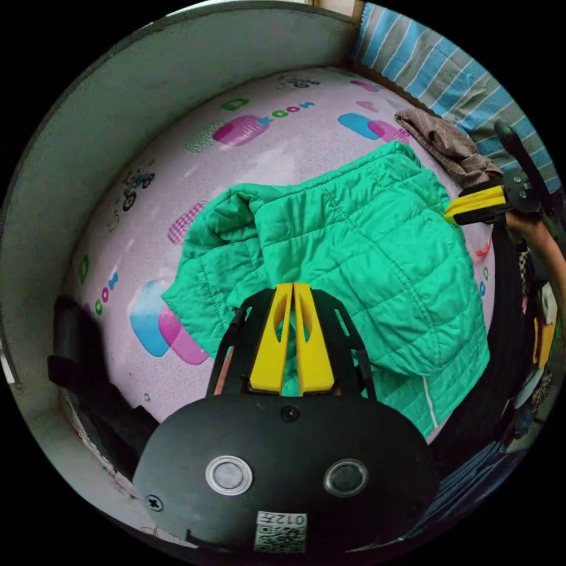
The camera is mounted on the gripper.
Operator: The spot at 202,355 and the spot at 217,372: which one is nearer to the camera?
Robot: The spot at 217,372.
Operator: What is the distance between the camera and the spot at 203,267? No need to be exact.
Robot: Approx. 0.17 m.
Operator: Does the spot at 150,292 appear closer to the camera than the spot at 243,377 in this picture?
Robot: No.
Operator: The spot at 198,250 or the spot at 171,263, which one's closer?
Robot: The spot at 198,250.
